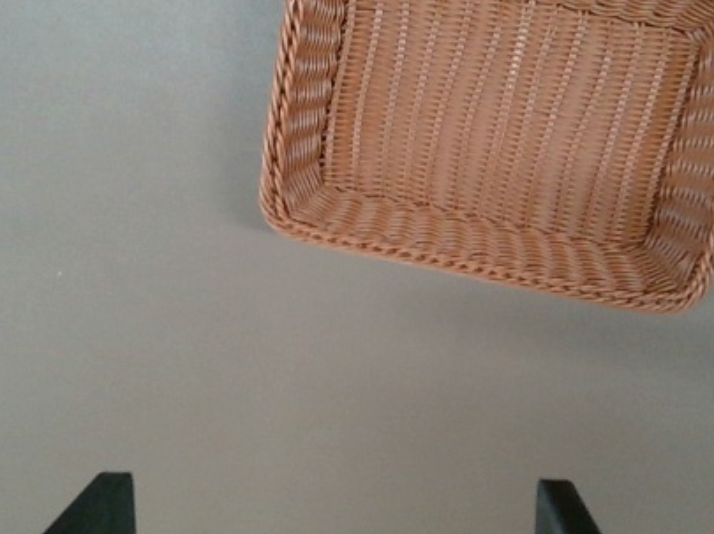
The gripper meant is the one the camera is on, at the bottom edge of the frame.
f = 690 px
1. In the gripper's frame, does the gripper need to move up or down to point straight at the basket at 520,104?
up
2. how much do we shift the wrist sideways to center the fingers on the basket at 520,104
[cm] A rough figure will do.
right: 12 cm
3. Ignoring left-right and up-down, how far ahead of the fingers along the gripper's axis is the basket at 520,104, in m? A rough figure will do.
about 0.39 m
